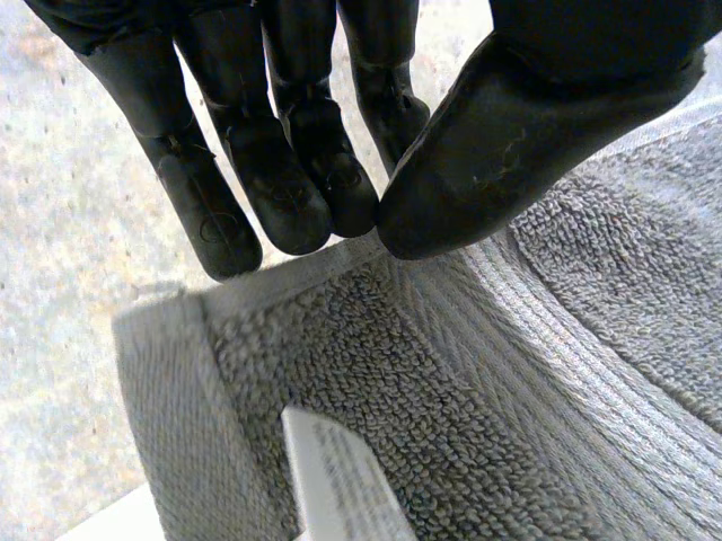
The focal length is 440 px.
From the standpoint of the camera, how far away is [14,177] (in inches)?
15.42

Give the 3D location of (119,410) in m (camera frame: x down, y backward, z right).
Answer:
(0.128, -0.411, -0.227)

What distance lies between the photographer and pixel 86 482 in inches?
15.64

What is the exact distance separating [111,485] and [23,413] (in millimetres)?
100

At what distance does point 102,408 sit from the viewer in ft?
1.33

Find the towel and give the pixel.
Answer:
(508, 372)

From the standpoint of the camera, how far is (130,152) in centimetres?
43.1

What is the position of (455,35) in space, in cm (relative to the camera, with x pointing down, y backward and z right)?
(-32.7, -60.2, 12.7)

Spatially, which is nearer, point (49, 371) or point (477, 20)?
point (49, 371)

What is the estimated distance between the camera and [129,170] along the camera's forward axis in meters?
0.43

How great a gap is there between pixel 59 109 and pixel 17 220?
4.33 inches

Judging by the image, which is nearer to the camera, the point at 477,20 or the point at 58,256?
the point at 58,256

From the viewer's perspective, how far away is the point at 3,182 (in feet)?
1.27

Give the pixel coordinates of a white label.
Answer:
(337, 485)

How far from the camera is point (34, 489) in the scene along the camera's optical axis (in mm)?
382

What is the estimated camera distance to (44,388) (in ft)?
1.28

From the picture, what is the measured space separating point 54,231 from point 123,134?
11.2 cm

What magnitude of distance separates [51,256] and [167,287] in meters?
0.10
